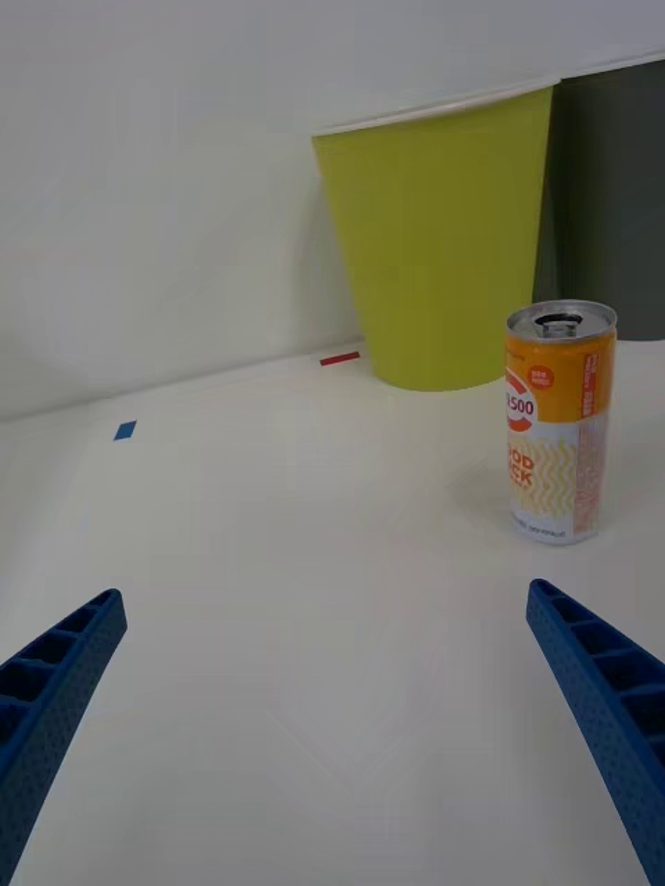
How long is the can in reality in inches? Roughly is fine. roughly 5 inches
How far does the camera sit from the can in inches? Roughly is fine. roughly 11 inches
